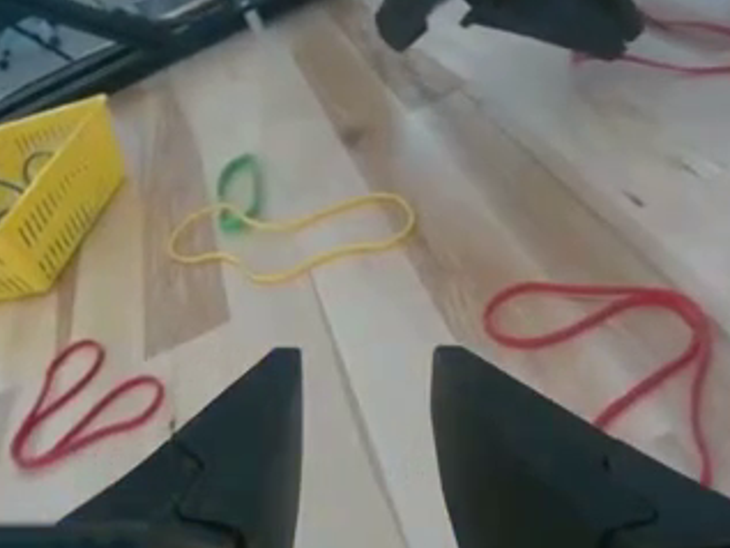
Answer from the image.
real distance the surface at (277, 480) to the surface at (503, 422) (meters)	0.025
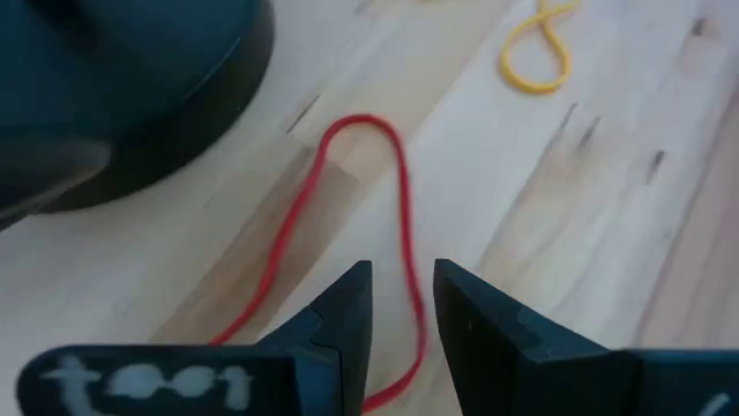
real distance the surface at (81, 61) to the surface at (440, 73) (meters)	0.127
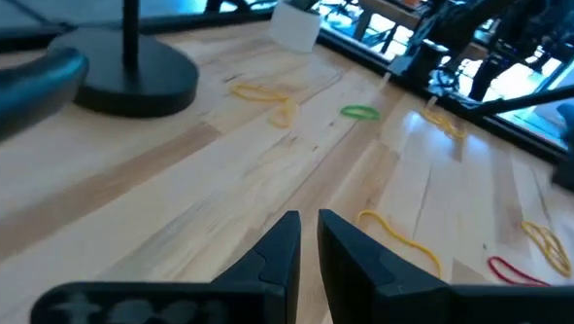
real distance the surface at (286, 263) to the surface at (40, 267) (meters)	0.195
